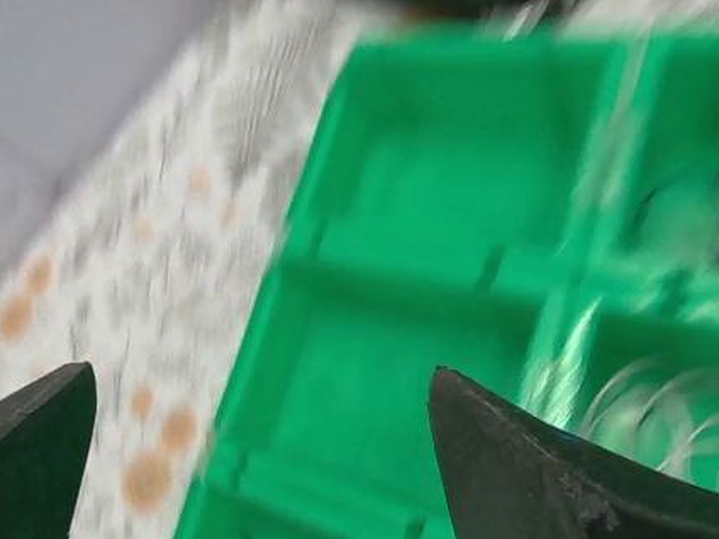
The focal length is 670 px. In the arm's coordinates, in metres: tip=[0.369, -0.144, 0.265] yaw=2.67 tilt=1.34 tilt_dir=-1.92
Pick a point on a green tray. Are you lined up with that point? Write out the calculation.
Green tray: at (521, 253)
Spot straight below the gripper: (478, 506)
Offset right in the image ≈ 0.047 m
Offset up in the image ≈ 0.093 m
Image right, in the arm's axes = (cos(yaw), sin(yaw)) = (cos(2.67), sin(2.67)) = (-0.891, 0.454)
Image up, in the arm's axes = (-sin(yaw), cos(yaw)) = (-0.454, -0.891)
Move = offset right × image right + offset up × image up = 0.047 × (-0.891, 0.454) + 0.093 × (-0.454, -0.891) = (-0.084, -0.062) m
Target = tip + move = (0.369, -0.144) + (-0.084, -0.062) = (0.285, -0.206) m
Distance to move = √((-0.084)² + (-0.062)²) = 0.104 m
Lined up (within 0.02 m)? 0.104 ≥ 0.02, so no
